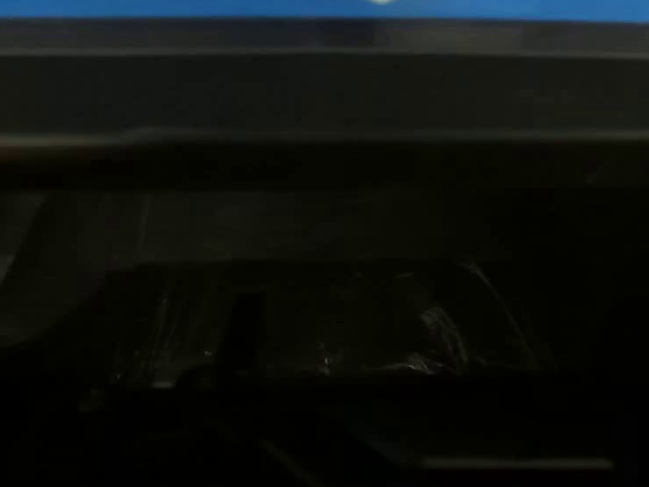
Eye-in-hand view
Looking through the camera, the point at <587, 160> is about 11.4 centimetres away.
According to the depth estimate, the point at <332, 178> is 11.4 centimetres from the camera.
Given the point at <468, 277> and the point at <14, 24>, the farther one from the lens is the point at <468, 277>.
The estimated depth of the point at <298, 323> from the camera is 49.2 centimetres.
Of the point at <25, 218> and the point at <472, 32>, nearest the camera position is the point at <472, 32>.
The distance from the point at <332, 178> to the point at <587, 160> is 4.5 centimetres.
